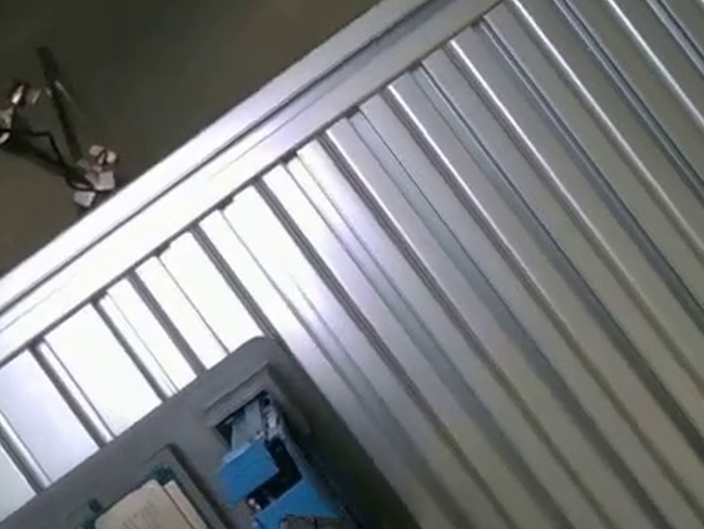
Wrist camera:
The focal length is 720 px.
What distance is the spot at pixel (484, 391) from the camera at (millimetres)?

roughly 370 millimetres

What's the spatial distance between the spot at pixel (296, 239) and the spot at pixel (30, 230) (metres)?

roughly 0.912 metres

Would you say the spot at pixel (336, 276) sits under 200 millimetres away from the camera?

no

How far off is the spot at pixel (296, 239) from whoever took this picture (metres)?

roughly 0.363 metres

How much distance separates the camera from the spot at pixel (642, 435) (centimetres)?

roughly 37.8 centimetres

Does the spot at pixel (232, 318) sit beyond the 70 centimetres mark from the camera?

no

